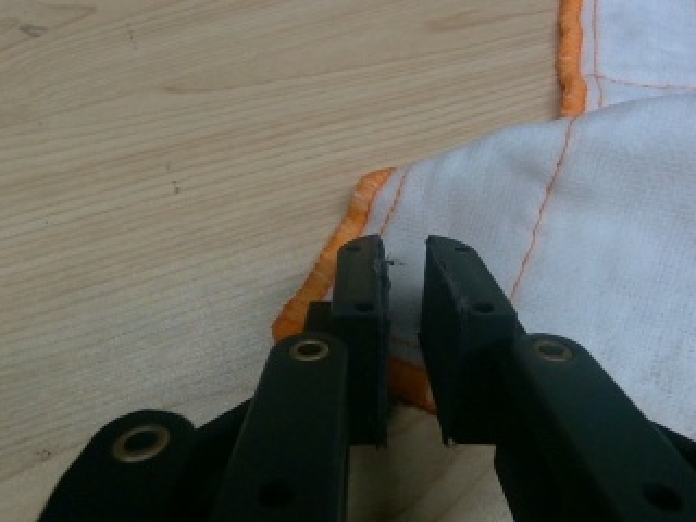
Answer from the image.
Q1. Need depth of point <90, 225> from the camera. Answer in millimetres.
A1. Roughly 126 millimetres from the viewpoint.

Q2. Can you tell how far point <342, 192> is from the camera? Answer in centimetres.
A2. It's about 13.1 centimetres away.

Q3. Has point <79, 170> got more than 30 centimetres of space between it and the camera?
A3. No.

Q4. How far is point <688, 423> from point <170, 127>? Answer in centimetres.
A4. It comes to 15.3 centimetres.

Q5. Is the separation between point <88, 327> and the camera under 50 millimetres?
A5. No.

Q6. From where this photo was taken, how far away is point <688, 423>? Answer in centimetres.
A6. Looks like 9.9 centimetres.

